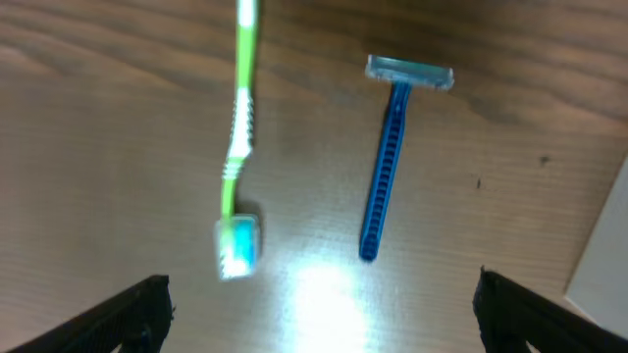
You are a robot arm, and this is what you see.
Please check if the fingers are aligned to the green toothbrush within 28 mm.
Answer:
No
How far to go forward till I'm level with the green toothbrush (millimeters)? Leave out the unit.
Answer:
81
